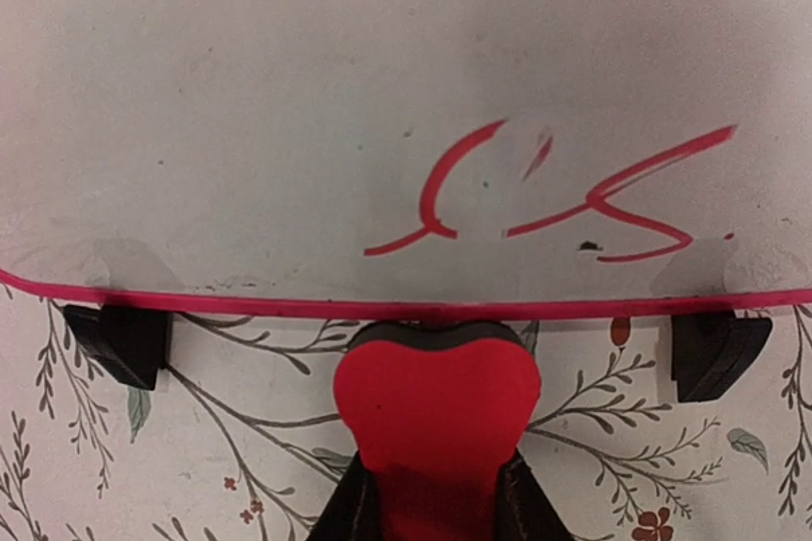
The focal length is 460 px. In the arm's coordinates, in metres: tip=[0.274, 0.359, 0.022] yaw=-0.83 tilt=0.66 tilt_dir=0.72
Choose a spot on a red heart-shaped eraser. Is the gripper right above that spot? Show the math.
Red heart-shaped eraser: at (436, 415)
Spot straight below the gripper: (437, 465)
Offset right in the image ≈ 0.000 m
Offset up in the image ≈ 0.016 m
Image right, in the arm's axes = (cos(yaw), sin(yaw)) = (cos(-0.83), sin(-0.83)) = (0.675, -0.738)
Image up, in the arm's axes = (-sin(yaw), cos(yaw)) = (0.738, 0.675)
Move = offset right * image right + offset up * image up = 0.000 * (0.675, -0.738) + 0.016 * (0.738, 0.675) = (0.012, 0.011) m
Goal = tip + move = (0.274, 0.359) + (0.012, 0.011) = (0.286, 0.370) m
Length of the move = sqrt(0.012^2 + 0.011^2) = 0.016 m
Lined up (within 0.02 m)? 0.016 < 0.02, so yes
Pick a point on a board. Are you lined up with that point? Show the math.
Board: at (270, 73)
Spot straight below the gripper: (437, 465)
Offset right in the image ≈ -0.020 m
Offset up in the image ≈ 0.063 m
Image right, in the arm's axes = (cos(yaw), sin(yaw)) = (cos(-0.83), sin(-0.83)) = (0.675, -0.738)
Image up, in the arm's axes = (-sin(yaw), cos(yaw)) = (0.738, 0.675)
Move = offset right * image right + offset up * image up = -0.020 * (0.675, -0.738) + 0.063 * (0.738, 0.675) = (0.033, 0.057) m
Goal = tip + move = (0.274, 0.359) + (0.033, 0.057) = (0.307, 0.416) m
Length of the move = sqrt(0.033^2 + 0.057^2) = 0.066 m
Lined up (within 0.02 m)? 0.066 >= 0.02, so no
